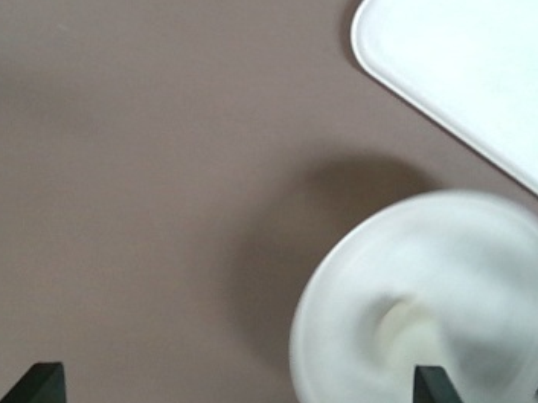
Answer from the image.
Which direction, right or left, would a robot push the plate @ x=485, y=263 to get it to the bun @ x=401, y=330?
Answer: left
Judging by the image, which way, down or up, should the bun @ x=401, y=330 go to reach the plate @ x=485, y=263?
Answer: up
